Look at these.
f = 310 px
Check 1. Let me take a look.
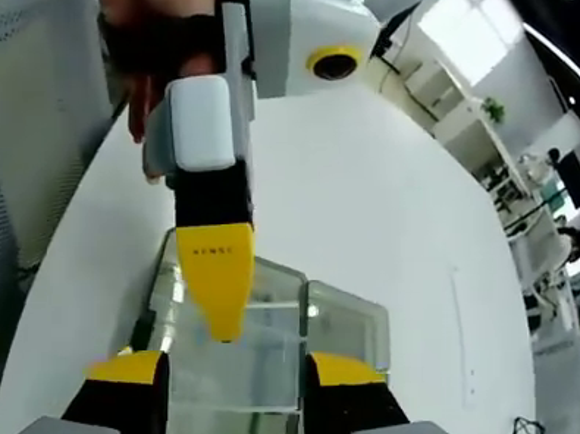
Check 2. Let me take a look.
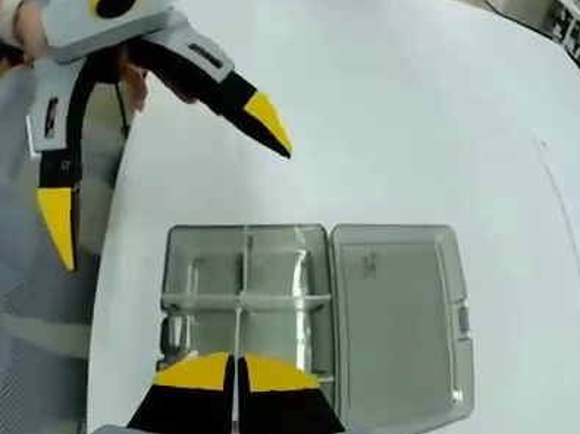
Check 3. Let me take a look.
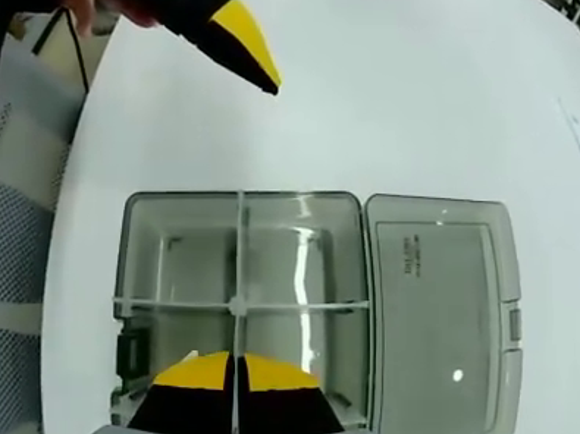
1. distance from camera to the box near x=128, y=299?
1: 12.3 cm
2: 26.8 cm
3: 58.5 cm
1
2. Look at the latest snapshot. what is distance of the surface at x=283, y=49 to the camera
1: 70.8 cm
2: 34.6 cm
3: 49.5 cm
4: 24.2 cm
4
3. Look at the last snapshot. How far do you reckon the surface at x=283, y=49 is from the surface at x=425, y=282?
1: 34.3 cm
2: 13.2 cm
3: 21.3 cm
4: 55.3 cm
3
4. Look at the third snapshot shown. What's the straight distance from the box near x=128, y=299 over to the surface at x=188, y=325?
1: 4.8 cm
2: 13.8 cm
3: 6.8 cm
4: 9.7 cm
1
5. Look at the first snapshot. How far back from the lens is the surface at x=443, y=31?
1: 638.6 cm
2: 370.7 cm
2
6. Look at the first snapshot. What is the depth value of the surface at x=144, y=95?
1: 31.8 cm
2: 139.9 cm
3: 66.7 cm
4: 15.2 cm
4
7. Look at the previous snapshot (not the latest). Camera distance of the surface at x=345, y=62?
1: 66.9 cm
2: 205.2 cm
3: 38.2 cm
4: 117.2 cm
3
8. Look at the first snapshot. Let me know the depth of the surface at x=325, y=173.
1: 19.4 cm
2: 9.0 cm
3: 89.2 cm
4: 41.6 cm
4
